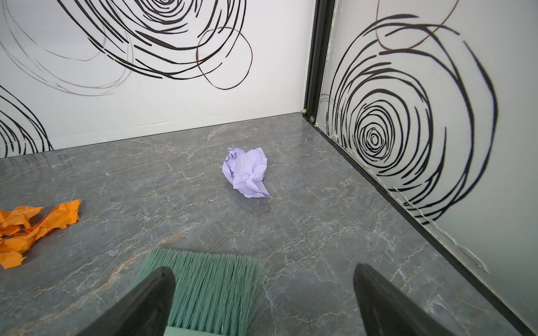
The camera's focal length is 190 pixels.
### Next target the bristles near (209, 279): what gripper-frame move gets the fingertips there? Give it in millimeters. Digits only. Use signs: + is right and down and forward.
[-52, 93, 61]

